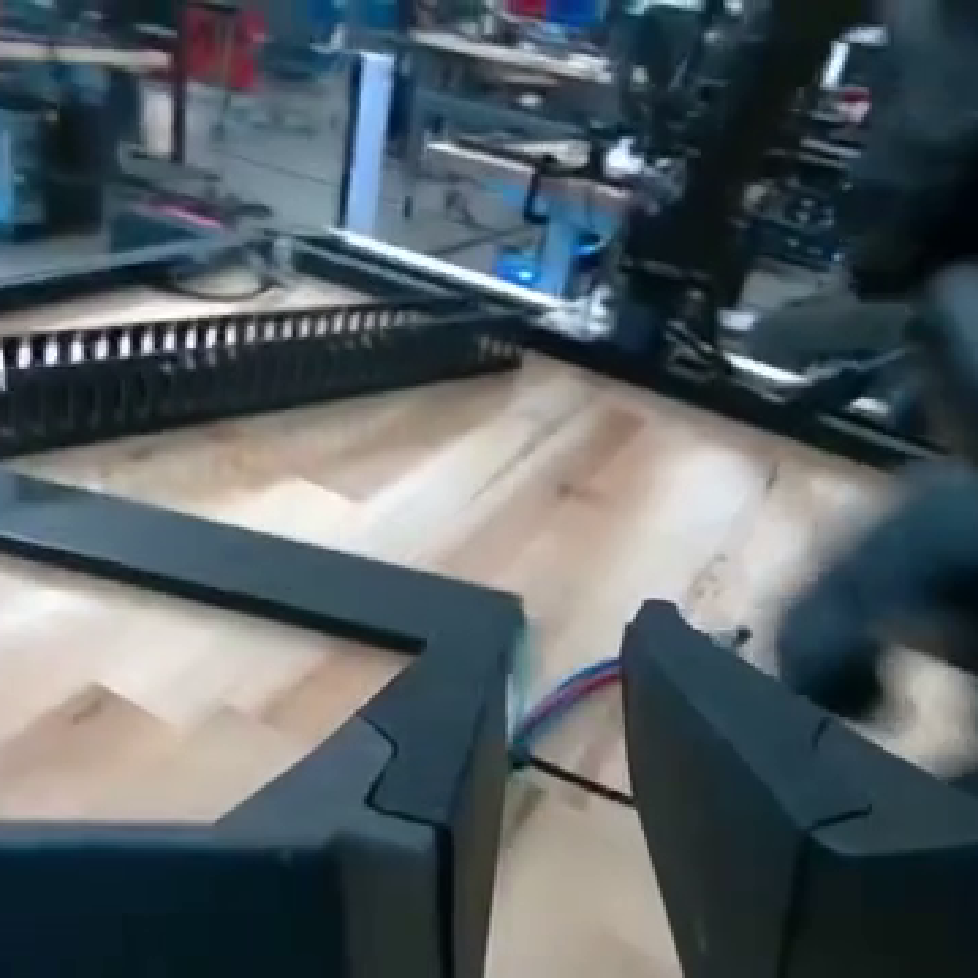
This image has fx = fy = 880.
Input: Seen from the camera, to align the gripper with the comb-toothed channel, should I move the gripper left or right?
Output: Left.
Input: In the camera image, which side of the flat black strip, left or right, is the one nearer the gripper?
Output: Right.
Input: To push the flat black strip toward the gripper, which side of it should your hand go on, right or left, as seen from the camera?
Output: Left.
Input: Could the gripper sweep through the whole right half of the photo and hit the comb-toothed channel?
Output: No.
